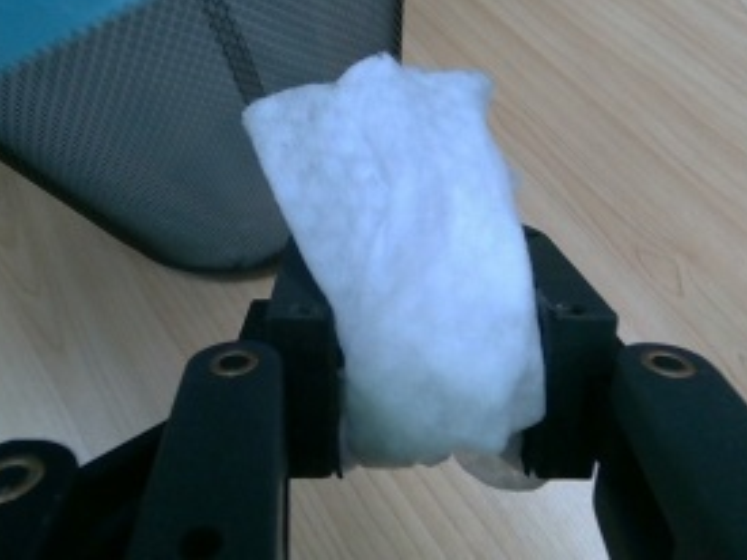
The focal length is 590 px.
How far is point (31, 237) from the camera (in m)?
0.36
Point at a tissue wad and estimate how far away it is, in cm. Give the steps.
Pixel: (387, 172)
Opposite edges: (323, 288), (521, 229)
Apparent size = √((521 - 323)² + (288 - 229)²) = 207 px
True size ≈ 2.9 cm
Distance from the camera = focal length × true size / apparent size = 590 × 2.9 / 207 = 8.3 cm
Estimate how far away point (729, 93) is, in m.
0.35
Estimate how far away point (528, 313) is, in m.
0.08
